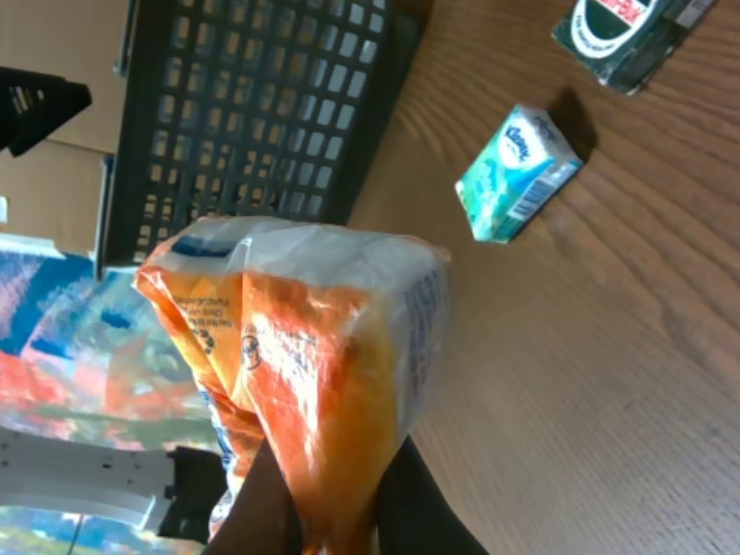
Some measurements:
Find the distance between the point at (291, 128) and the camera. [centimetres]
It's 52.8 centimetres away.

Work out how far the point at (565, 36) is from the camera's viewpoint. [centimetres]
Looks like 29.9 centimetres.

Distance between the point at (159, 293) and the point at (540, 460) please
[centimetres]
Approximately 26.4 centimetres.

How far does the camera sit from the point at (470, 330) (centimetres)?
Roughly 37.0 centimetres.

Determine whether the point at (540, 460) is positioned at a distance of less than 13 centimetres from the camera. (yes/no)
No

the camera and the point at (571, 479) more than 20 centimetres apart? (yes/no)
Yes

